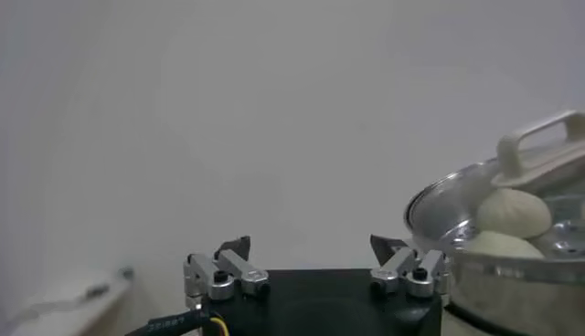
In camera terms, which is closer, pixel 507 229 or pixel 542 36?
pixel 507 229

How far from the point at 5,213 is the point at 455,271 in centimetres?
76.7

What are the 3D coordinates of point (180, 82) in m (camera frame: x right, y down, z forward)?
(-0.217, -0.166, 0.564)

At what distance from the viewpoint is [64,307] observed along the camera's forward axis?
0.599 m

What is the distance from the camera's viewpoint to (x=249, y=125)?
58.4 cm

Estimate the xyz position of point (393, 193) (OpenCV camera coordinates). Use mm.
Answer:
(201, 45, 614)

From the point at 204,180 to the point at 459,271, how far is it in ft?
1.554

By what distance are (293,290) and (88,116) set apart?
23.22 inches

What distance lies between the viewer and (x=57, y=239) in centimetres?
58.6

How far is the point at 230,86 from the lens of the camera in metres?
0.571

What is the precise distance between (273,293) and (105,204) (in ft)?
1.847

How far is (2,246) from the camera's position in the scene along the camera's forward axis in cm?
58.1

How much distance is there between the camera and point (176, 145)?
1.905ft

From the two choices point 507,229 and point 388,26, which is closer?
point 507,229

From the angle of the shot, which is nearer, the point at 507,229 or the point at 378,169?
the point at 507,229

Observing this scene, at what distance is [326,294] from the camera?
15.1 cm

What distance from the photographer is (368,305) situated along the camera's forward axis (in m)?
0.141

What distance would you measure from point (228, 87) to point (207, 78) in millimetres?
42

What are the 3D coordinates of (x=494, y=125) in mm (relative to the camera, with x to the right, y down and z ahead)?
(410, -93, 614)

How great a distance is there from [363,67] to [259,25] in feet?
0.699

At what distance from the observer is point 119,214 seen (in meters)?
0.588
